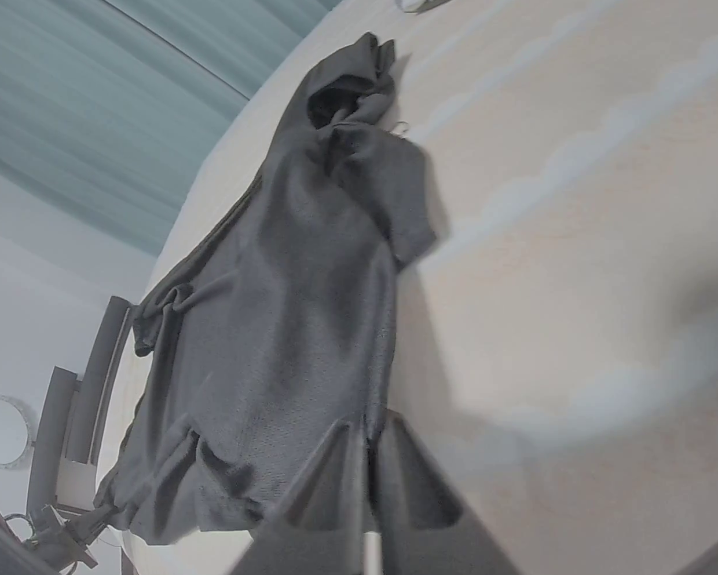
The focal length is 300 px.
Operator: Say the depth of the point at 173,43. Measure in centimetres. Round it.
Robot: 101 centimetres
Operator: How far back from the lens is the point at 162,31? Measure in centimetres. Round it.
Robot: 94 centimetres
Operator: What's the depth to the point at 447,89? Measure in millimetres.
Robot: 148 millimetres
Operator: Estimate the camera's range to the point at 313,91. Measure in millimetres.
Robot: 183 millimetres
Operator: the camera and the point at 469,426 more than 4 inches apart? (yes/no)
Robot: no
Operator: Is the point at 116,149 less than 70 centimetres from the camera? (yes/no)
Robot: no
